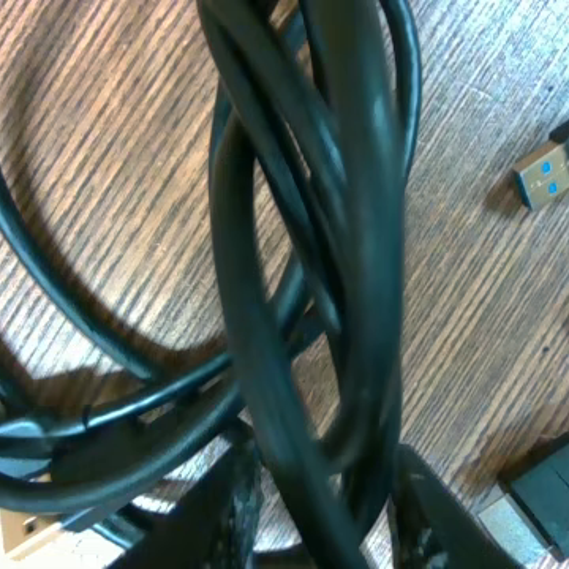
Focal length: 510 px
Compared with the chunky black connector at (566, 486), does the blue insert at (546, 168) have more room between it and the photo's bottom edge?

yes

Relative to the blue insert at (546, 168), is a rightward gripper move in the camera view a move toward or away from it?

toward

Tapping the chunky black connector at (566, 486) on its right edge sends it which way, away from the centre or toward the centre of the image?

toward the centre

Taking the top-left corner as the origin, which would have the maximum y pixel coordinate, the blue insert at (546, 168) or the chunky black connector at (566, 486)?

the chunky black connector

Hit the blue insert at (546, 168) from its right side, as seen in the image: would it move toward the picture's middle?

yes

